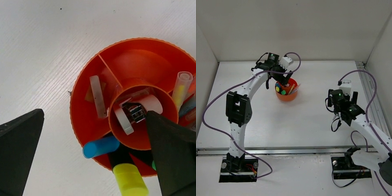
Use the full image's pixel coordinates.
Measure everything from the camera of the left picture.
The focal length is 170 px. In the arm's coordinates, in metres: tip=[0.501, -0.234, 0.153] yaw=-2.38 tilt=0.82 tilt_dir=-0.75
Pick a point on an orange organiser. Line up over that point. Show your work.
Orange organiser: at (136, 58)
Spot straight below the gripper: (98, 105)
Gap right in the picture ≈ 0.051 m
Gap up in the picture ≈ 0.061 m
Picture right, in the arm's axes = (cos(yaw), sin(yaw)) = (cos(-2.38), sin(-2.38)) = (-0.724, -0.690)
Picture up, in the arm's axes = (-sin(yaw), cos(yaw)) = (0.690, -0.724)
Move = gap right · picture right + gap up · picture up = 0.051 · (-0.724, -0.690) + 0.061 · (0.690, -0.724) = (0.005, -0.079) m
Target = tip + move = (0.501, -0.234) + (0.005, -0.079) = (0.506, -0.313) m
Distance to move = √(0.005² + (-0.079)²) = 0.079 m
Already lined up (within 0.02 m)? 0.079 ≥ 0.02, so no
